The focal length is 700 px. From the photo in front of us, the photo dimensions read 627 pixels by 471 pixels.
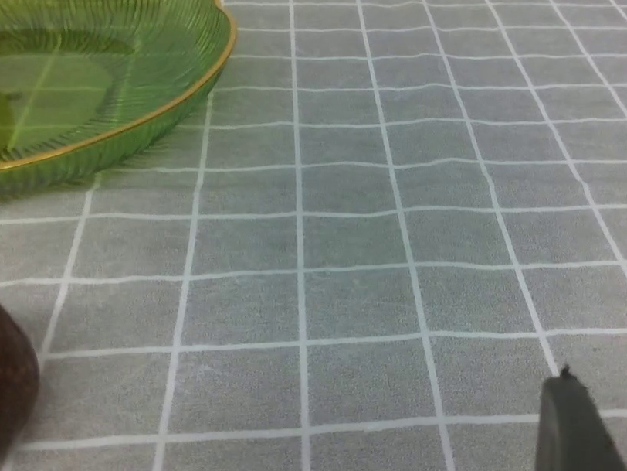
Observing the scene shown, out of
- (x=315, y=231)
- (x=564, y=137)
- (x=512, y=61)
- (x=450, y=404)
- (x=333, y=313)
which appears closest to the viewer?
(x=450, y=404)

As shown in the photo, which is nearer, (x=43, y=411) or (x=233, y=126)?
(x=43, y=411)

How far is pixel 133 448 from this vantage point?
23.9cm

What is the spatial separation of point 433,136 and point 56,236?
0.635ft

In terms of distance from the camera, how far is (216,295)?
29.2 centimetres

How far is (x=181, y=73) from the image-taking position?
0.411 m

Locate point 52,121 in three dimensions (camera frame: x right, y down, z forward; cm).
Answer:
(-13.7, -6.0, 38.8)

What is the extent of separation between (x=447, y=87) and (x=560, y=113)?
68 millimetres

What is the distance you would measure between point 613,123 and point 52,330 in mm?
306

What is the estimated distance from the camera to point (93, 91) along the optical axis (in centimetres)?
41.1

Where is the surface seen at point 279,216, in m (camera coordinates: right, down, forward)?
(-0.016, -0.009, 0.329)

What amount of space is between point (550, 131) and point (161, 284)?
0.225 metres

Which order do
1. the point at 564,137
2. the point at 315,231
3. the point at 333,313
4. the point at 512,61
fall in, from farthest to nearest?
1. the point at 512,61
2. the point at 564,137
3. the point at 315,231
4. the point at 333,313

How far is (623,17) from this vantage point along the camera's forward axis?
0.485m

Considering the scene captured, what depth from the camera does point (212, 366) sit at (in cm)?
26.4

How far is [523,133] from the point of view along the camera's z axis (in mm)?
380

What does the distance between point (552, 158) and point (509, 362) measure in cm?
14.2

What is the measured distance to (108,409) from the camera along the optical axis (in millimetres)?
251

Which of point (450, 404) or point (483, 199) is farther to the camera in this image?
point (483, 199)

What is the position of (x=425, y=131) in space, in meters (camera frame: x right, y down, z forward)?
(0.061, -0.057, 0.380)

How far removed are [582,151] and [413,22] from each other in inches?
6.67

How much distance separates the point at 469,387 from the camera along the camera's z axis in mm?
254

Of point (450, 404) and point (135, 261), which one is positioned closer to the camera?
point (450, 404)
